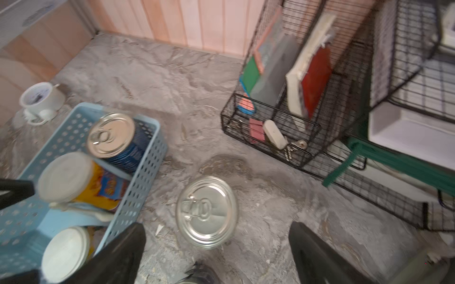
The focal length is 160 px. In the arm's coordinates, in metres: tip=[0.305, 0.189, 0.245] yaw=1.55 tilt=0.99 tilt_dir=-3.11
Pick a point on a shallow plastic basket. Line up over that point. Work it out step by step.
Shallow plastic basket: pixel (143, 172)
Going straight down, the gripper lands at: (229, 235)
Offset right in the image: about -0.158 m
Offset up in the image: about 0.096 m
Image right, in the arm's axes = (cos(yaw), sin(yaw)) = (cos(1.55), sin(1.55)) = (0.021, 1.000)
Image up, in the arm's axes = (-sin(yaw), cos(yaw)) = (-1.000, 0.021)
Move = offset right * image right + offset up * image up = -0.158 * (0.021, 1.000) + 0.096 * (-1.000, 0.021) = (-0.099, -0.156) m
Goal = tip + move = (0.305, 0.189) + (-0.099, -0.156) = (0.206, 0.033) m
Length of the move = sqrt((-0.099)^2 + (-0.156)^2) = 0.185 m
Already lined up (within 0.02 m)? 0.185 >= 0.02, so no
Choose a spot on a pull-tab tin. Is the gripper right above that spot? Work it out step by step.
Pull-tab tin: pixel (113, 137)
Going straight down, the gripper lands at: (229, 235)
Offset right in the image: about -0.201 m
Offset up in the image: about 0.141 m
Image right, in the arm's axes = (cos(yaw), sin(yaw)) = (cos(1.55), sin(1.55)) = (0.021, 1.000)
Image up, in the arm's axes = (-sin(yaw), cos(yaw)) = (-1.000, 0.021)
Move = offset right * image right + offset up * image up = -0.201 * (0.021, 1.000) + 0.141 * (-1.000, 0.021) = (-0.145, -0.198) m
Goal = tip + move = (0.305, 0.189) + (-0.145, -0.198) = (0.160, -0.009) m
Length of the move = sqrt((-0.145)^2 + (-0.198)^2) = 0.245 m
Lined up (within 0.02 m)? 0.245 >= 0.02, so no
